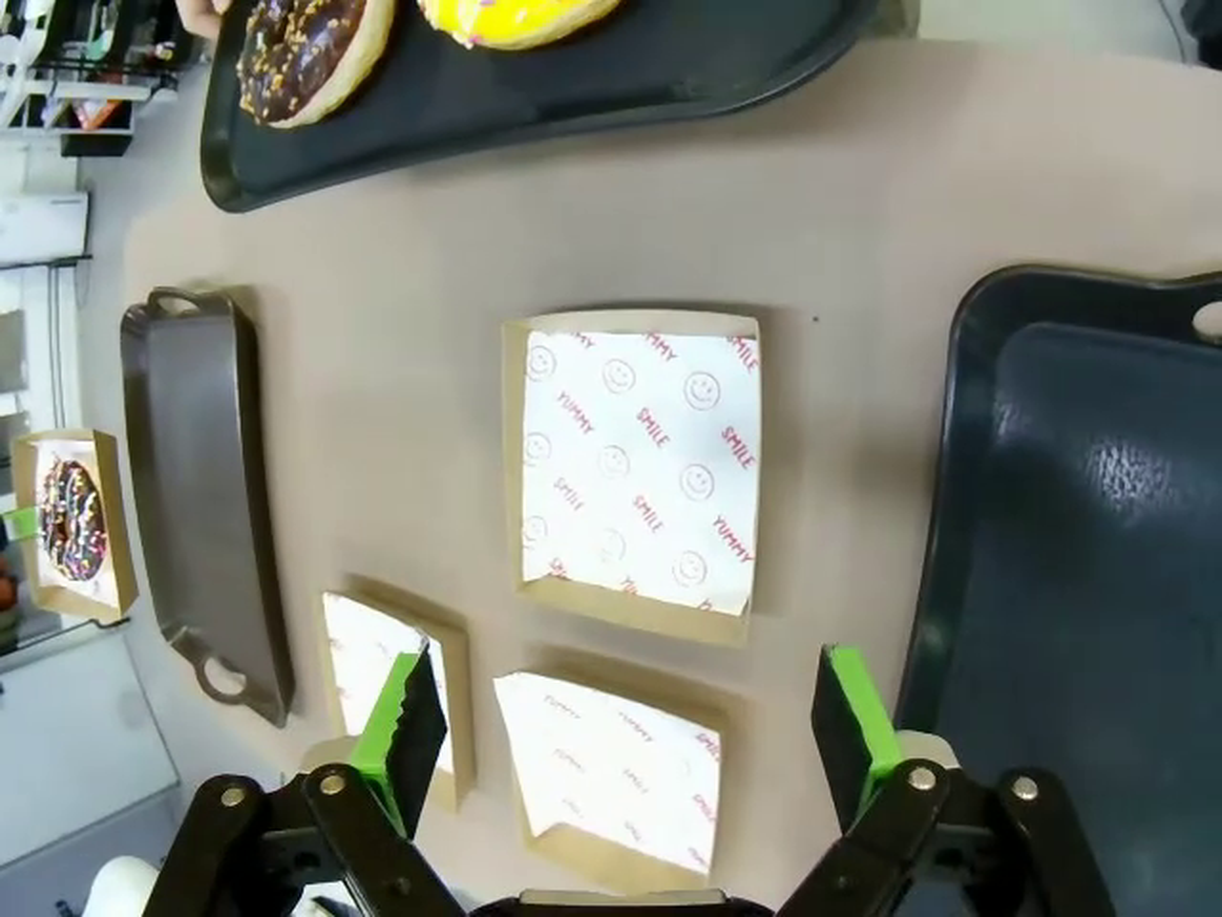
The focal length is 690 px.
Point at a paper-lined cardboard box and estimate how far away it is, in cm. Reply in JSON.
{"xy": [558, 587], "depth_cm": 37.1}
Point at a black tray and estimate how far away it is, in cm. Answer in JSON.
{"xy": [663, 58], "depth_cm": 27.5}
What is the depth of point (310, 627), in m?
0.534
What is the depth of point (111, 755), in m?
3.099
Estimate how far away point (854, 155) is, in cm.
26.1
